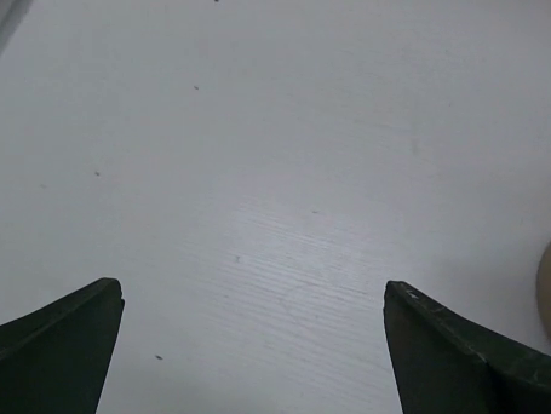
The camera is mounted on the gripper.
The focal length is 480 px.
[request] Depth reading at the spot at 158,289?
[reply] 0.355 m.
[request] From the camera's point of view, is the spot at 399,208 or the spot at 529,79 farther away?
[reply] The spot at 529,79.
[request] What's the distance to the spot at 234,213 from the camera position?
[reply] 0.383 m.
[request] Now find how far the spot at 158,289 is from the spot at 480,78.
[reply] 0.352 m.
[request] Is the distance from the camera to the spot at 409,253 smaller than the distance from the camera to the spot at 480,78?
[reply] Yes.
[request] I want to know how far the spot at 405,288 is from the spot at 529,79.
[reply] 0.416 m.
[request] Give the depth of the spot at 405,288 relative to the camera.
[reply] 0.133 m.
